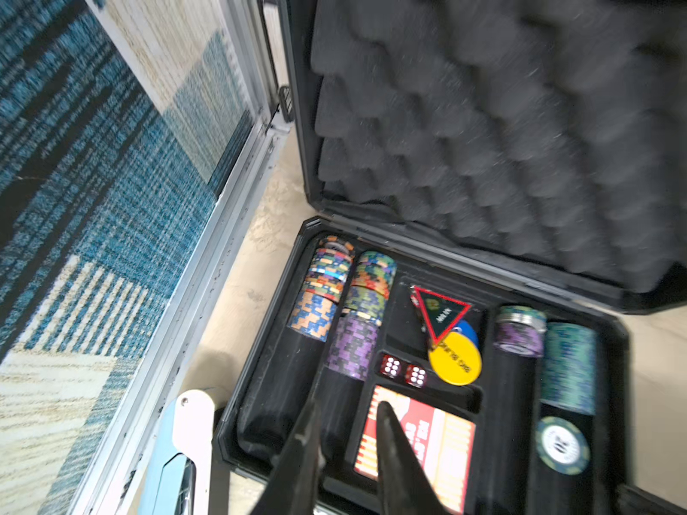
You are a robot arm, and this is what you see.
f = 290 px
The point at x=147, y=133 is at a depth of 0.265m.
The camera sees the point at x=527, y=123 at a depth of 0.147m.
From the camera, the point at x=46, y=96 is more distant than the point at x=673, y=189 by 0.029m.
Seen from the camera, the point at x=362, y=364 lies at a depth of 0.253m.
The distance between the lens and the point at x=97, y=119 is 0.217m.
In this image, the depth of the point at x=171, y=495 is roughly 0.235m.
